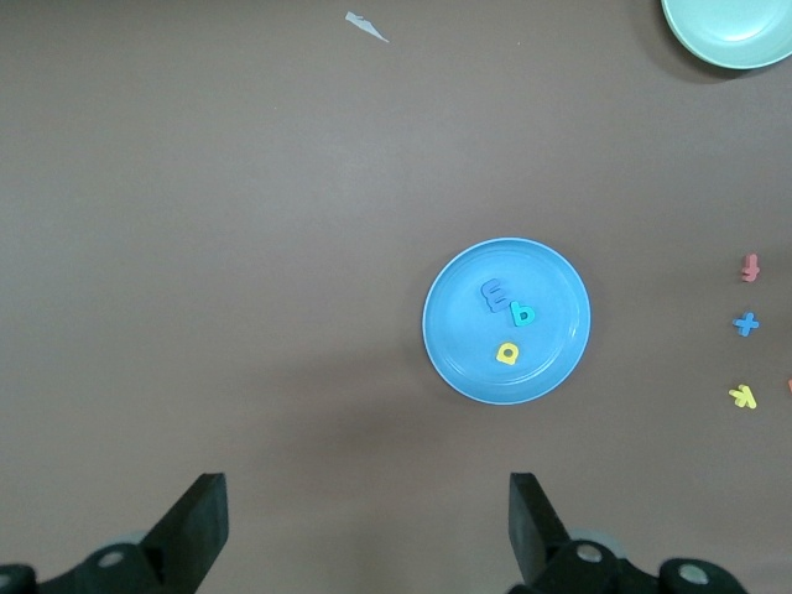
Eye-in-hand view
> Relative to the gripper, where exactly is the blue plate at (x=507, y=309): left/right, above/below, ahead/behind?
0.139 m right; 0.017 m up; 0.414 m forward
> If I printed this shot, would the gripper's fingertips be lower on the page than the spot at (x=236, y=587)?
no
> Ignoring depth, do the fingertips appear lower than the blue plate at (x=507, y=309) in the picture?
yes
